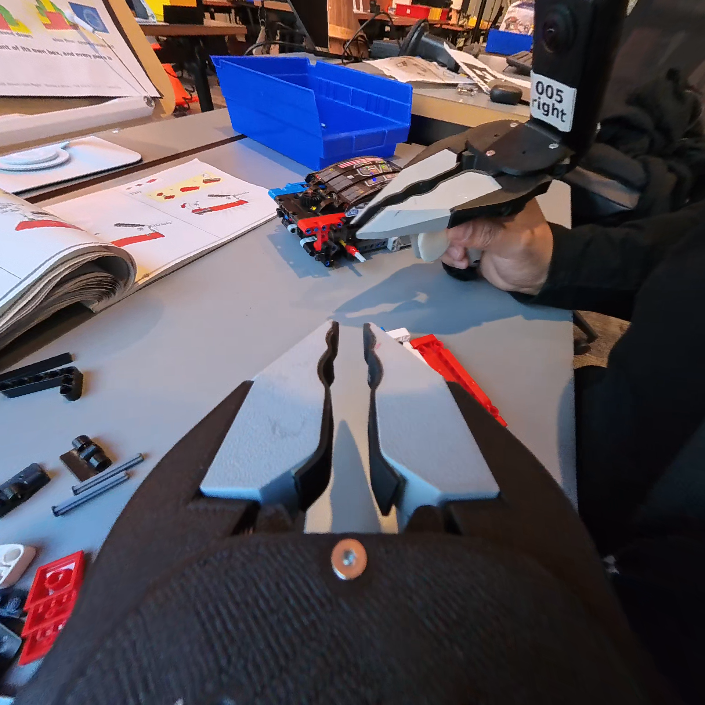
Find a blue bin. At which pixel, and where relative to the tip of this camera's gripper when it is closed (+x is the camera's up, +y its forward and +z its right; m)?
(313, 107), offset (0.321, 0.252, -0.054)

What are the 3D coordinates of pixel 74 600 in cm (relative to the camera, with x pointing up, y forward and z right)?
(-10.4, 12.4, -11.6)

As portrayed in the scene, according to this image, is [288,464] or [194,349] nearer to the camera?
[288,464]

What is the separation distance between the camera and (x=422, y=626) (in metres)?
0.043

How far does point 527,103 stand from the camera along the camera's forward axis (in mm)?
588

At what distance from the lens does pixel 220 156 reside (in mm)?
483

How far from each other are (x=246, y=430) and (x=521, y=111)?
73.2 centimetres

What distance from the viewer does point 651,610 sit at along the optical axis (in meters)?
0.136

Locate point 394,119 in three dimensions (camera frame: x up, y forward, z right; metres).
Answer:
(0.423, 0.538, 0.076)

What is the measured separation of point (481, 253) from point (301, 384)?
26.5 centimetres

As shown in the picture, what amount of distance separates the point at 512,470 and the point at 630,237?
306 mm

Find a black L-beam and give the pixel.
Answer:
(46, 381)

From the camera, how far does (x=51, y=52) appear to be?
317 mm

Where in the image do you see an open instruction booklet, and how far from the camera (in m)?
(152, 213), 0.337 m

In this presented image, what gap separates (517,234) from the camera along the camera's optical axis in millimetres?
238

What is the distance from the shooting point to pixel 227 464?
0.069 metres

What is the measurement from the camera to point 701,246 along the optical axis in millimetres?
175

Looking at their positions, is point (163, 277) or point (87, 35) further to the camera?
point (87, 35)

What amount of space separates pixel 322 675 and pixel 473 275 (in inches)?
12.81

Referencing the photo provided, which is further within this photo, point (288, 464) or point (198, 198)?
point (198, 198)
